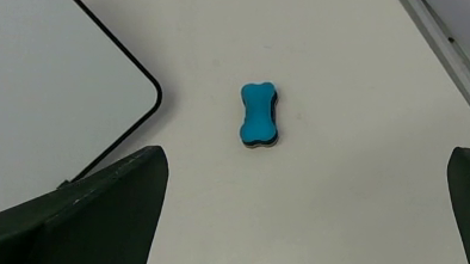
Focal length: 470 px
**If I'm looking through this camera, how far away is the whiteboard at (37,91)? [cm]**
43.8

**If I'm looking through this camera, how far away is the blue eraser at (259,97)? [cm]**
51.4

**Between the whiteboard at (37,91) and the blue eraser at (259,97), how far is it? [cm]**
21.5

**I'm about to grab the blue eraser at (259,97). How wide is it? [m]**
0.032

